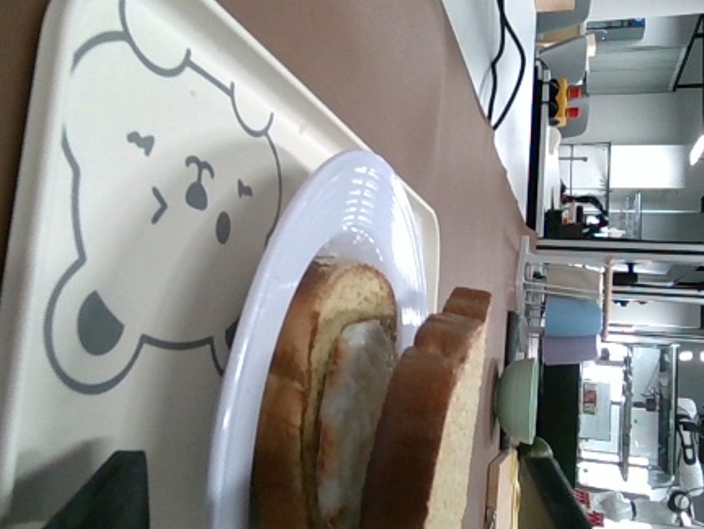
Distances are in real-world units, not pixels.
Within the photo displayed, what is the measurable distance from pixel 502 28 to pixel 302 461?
797mm

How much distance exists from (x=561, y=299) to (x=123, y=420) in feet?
3.788

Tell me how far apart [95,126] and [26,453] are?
7.8cm

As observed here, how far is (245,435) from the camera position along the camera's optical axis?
0.173 meters

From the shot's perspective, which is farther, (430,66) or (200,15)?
(430,66)

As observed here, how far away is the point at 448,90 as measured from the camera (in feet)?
1.812

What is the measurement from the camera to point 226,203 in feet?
0.714

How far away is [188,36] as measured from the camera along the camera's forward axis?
0.625ft

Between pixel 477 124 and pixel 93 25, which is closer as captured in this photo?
pixel 93 25

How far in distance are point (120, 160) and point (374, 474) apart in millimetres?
111

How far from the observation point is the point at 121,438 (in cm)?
17.4

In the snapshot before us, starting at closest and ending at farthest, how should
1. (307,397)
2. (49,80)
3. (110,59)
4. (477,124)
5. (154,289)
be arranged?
(49,80) → (110,59) → (154,289) → (307,397) → (477,124)

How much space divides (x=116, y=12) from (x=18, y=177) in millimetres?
53

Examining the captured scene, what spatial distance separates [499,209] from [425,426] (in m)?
0.777

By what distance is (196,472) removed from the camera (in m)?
0.210

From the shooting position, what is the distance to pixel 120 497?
0.458 feet

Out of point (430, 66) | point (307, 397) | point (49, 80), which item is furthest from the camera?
point (430, 66)

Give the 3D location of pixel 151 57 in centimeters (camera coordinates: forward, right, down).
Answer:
(17.6, -5.6, -5.8)

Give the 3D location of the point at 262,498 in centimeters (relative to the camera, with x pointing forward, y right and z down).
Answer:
(20.5, -2.9, 7.5)

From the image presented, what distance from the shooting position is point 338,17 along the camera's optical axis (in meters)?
0.309

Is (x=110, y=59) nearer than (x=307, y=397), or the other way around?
(x=110, y=59)

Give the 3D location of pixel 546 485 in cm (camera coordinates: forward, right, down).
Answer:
(13.3, 4.1, 4.7)

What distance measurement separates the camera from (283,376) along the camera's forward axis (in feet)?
0.680
